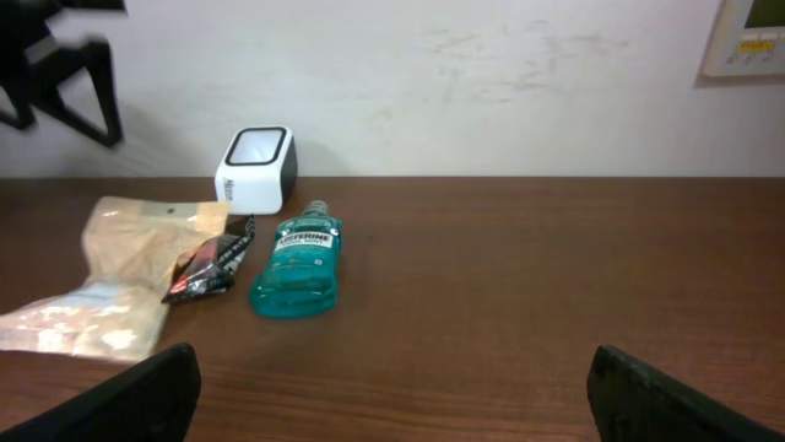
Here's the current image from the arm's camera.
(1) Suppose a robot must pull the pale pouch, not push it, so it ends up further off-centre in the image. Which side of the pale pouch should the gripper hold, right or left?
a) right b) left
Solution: b) left
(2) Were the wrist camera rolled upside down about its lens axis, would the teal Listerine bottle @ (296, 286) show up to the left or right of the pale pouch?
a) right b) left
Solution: b) left
